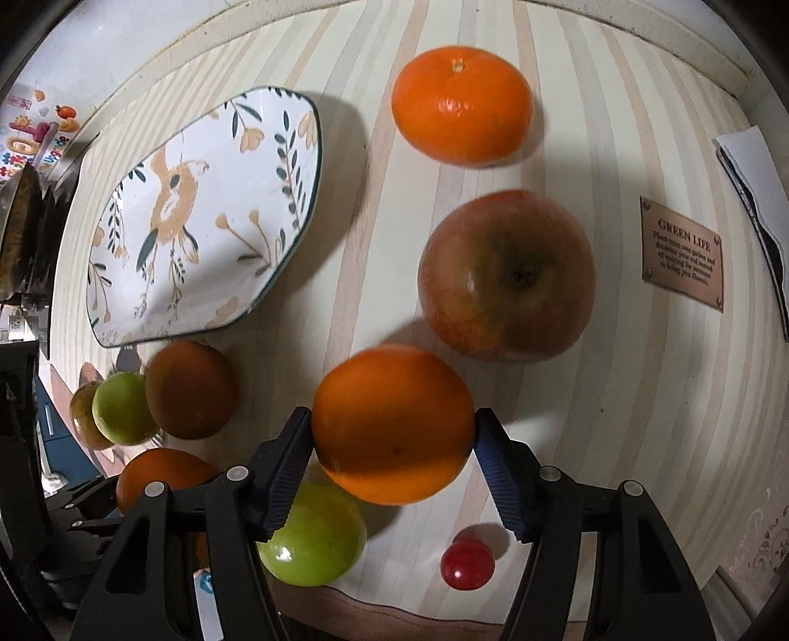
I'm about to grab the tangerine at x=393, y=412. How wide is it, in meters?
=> 0.057 m, roughly.
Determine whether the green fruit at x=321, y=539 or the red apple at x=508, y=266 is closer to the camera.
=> Closer: the red apple
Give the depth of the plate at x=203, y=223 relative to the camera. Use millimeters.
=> The plate at x=203, y=223 sits about 161 mm away.
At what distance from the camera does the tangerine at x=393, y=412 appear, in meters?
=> The depth is 0.093 m.
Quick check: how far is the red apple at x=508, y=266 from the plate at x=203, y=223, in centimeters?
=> approx 18.4 cm
